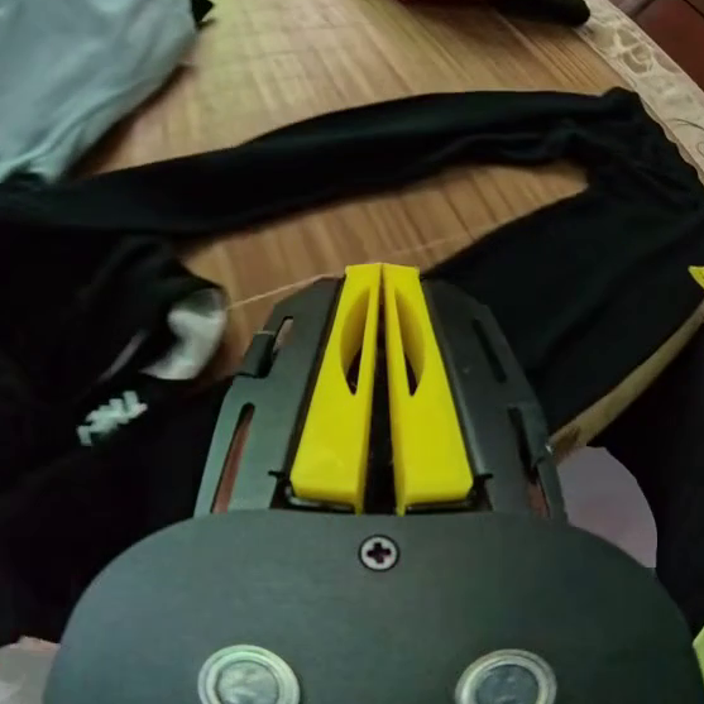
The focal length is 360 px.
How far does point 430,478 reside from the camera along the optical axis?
6.8 cm

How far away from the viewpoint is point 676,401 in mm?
355

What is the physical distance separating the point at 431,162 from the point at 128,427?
0.36 meters

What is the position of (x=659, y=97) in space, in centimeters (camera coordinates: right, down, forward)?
(70.3, -53.4, 46.9)

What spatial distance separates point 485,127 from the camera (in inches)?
13.41

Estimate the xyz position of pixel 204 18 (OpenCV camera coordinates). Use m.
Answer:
(-0.232, -0.463, 0.339)

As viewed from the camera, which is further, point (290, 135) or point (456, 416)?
point (290, 135)

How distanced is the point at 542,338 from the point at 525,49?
1.877ft

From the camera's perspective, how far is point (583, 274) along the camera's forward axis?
0.31 meters

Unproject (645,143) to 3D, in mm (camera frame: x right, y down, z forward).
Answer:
(499, -325, 399)

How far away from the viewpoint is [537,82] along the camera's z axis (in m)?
0.41

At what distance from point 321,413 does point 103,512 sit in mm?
233

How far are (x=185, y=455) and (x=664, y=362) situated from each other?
50.5 cm

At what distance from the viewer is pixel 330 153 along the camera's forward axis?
0.29 metres

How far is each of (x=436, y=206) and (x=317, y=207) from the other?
116mm

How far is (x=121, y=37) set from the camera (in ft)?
0.76

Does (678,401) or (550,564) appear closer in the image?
(550,564)

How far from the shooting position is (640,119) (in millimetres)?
408

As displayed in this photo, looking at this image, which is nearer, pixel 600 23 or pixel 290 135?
pixel 290 135

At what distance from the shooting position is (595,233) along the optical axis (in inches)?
13.09

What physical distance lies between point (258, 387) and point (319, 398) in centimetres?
1.5

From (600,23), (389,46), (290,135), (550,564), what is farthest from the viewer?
(600,23)

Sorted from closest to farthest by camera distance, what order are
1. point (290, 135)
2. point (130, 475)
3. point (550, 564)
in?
point (550, 564) → point (130, 475) → point (290, 135)
